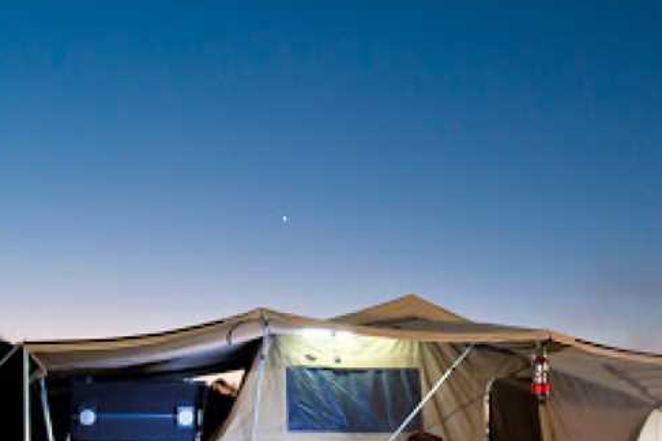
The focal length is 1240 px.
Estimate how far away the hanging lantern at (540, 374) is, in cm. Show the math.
Edge pixels: (543, 347), (543, 402)
True size: about 39.2 cm
Size in pixels = 402 - 347 = 55 px
Distance from the camera = focal length * true size / size in pixels = 1240 * 39.2 / 55 = 883.8 cm
